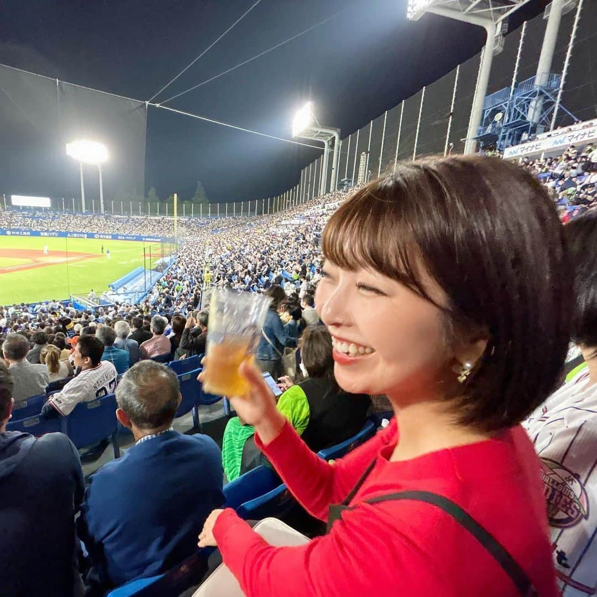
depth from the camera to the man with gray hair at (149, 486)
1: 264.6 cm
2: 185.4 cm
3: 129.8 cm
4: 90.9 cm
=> 3: 129.8 cm
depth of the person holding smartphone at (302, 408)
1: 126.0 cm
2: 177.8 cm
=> 2: 177.8 cm
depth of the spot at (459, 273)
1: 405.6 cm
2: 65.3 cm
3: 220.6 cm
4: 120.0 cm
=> 2: 65.3 cm
